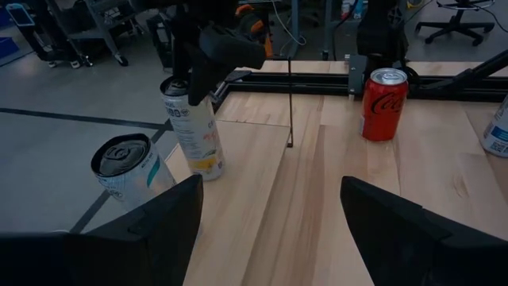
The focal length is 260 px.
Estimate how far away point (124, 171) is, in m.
0.219
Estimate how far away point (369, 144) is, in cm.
48.1
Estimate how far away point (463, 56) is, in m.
2.428
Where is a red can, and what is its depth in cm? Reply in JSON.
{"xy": [386, 86], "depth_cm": 40.2}
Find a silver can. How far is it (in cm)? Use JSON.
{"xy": [494, 142], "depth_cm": 41.2}
